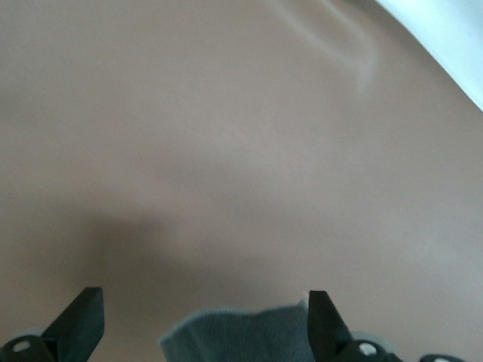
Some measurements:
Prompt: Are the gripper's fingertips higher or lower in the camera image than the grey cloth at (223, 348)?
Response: In the camera image, the gripper's fingertips appear higher than the grey cloth at (223, 348).

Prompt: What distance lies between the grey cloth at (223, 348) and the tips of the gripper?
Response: Right now, the grey cloth at (223, 348) is 0.077 meters from the gripper tips.

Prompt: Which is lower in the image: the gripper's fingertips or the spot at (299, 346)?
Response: In the image, the spot at (299, 346) appears lower than the gripper's fingertips.

